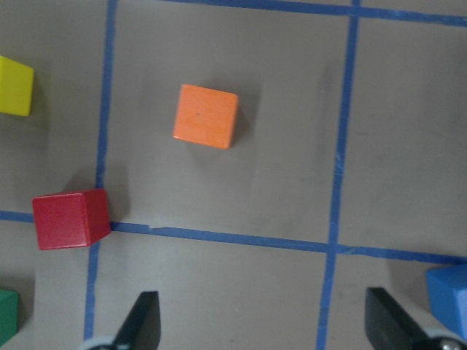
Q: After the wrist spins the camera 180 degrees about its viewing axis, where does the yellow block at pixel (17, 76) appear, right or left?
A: Right.
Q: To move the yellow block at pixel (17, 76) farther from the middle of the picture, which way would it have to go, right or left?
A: Left.
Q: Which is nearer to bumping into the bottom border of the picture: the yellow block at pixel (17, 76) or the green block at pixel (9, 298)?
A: The green block.
